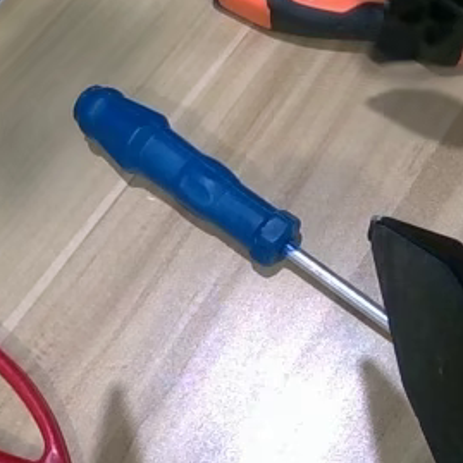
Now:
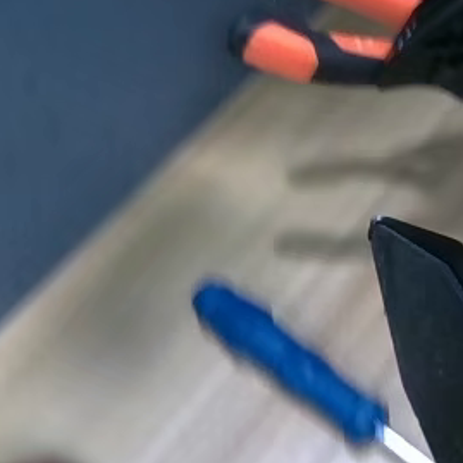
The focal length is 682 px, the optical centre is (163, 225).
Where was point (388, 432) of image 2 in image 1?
[299, 248]
